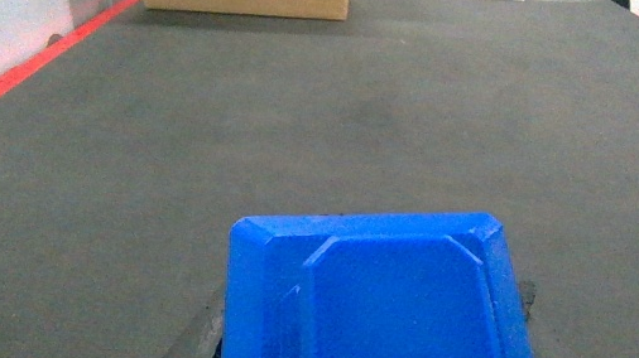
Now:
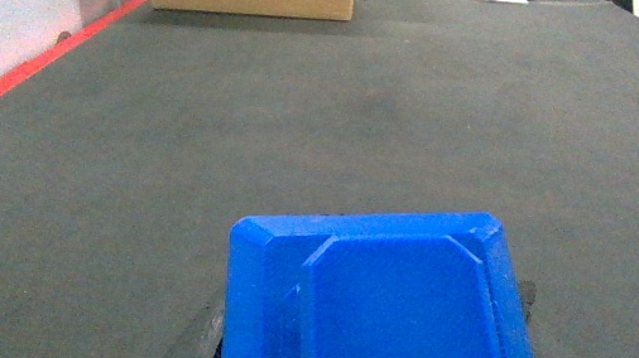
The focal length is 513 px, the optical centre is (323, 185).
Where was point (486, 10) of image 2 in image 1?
[483, 8]
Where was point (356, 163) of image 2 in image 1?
[352, 171]
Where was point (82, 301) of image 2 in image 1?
[73, 324]
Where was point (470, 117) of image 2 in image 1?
[467, 122]
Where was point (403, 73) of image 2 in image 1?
[399, 75]
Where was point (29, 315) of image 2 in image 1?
[19, 340]
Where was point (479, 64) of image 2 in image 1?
[476, 65]
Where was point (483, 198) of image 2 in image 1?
[481, 208]
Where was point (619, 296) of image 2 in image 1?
[620, 312]
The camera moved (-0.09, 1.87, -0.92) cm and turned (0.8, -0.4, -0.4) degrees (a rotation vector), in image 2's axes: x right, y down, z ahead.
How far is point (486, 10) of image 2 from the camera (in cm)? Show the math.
In image 1: (483, 8)
Lens distortion: small
With the camera's turn undone = (483, 8) rotated by (-0.8, 0.4, 0.4) degrees = (487, 17)
Disparity in y = 17 - 10 = 7 px, too small to triangulate
Depth by eye ~ 134.3 cm
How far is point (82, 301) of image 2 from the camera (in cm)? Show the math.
In image 1: (73, 324)
Lens distortion: small
With the camera's turn undone = (73, 324) rotated by (-0.8, 0.4, 0.4) degrees = (75, 329)
Disparity in y = 329 - 301 = 28 px
Pixels from centre = 329 - 185 = 144 px
Depth = (focal length * move down - pixels from centre * move ahead) / disparity = (513 * 1.87 - 144 * (-0.92)) / 28 = (959.31 - (-132.48)) / 28 = 1091.79 / 28 = 39.0 cm
